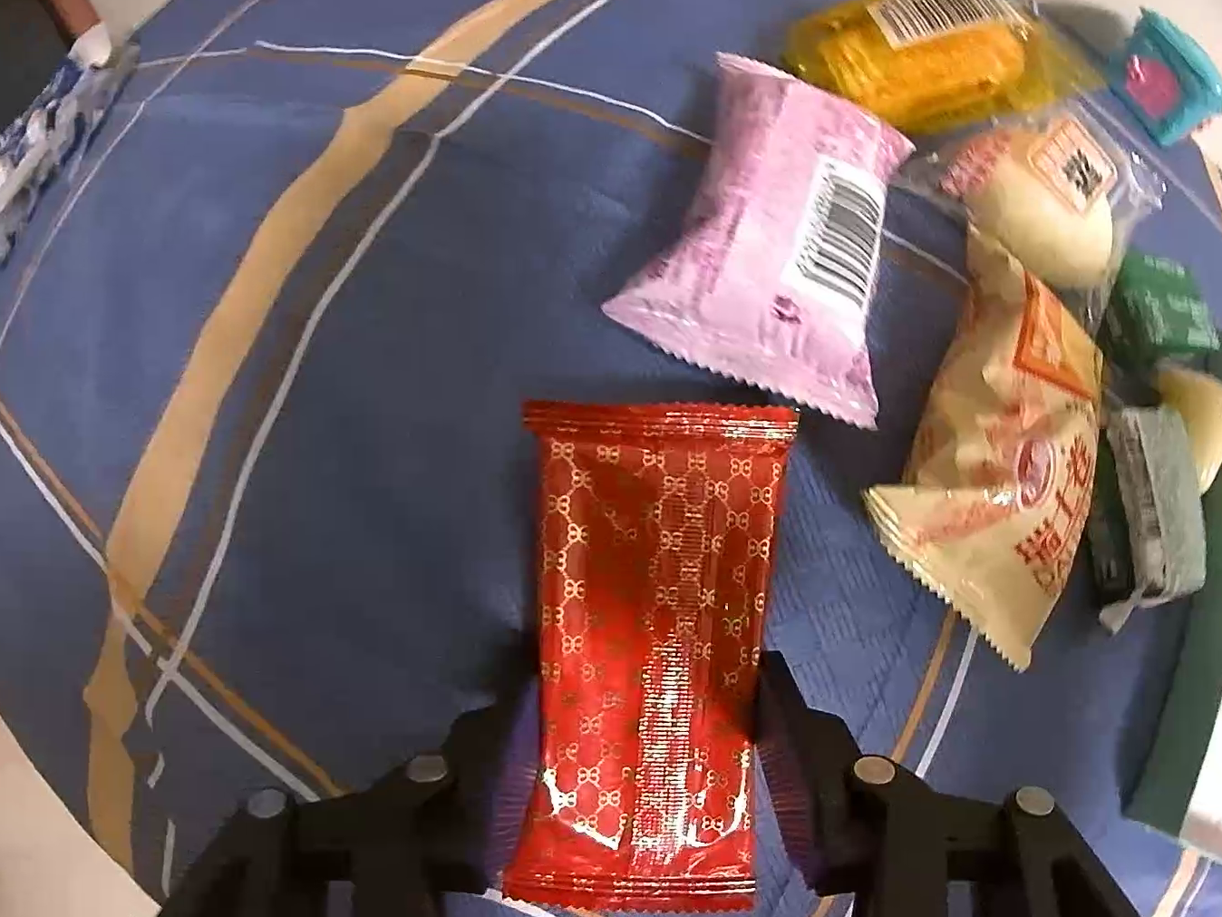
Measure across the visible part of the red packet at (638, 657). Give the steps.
Actual size: about 4.5 cm
Edges: (537, 652), (758, 663)
Apparent size = sqrt((758 - 537)^2 + (663 - 652)^2) = 221 px
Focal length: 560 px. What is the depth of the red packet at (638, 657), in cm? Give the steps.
Depth = focal length * actual size / apparent size = 560 * 4.5 / 221 = 11.4 cm
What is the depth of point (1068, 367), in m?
0.102
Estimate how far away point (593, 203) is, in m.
0.138
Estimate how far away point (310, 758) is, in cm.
11.3
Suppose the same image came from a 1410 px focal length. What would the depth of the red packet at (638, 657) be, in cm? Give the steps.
Depth = focal length * actual size / apparent size = 1410 * 4.5 / 221 = 28.7 cm
